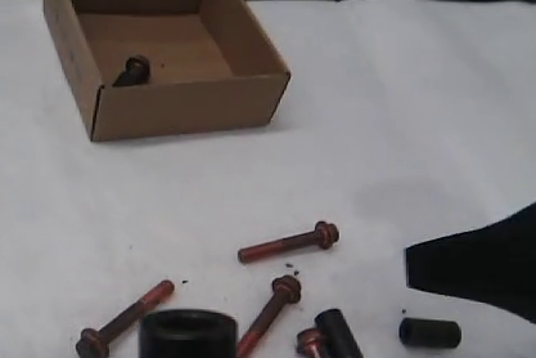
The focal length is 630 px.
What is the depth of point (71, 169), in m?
0.43
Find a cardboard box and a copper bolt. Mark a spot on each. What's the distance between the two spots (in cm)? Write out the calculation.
Cardboard box: pixel (201, 81), depth ~ 43.9 cm
Copper bolt: pixel (93, 345), depth ~ 33.6 cm
Difference across the image ~ 17.5 cm
Depth difference = 43.9 - 33.6 = 10.3 cm
Total distance = sqrt(difference across the image**2 + depth difference**2) = sqrt(17.5**2 + 10.3**2) = 20.3 cm
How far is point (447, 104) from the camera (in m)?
0.58
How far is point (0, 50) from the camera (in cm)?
48.5
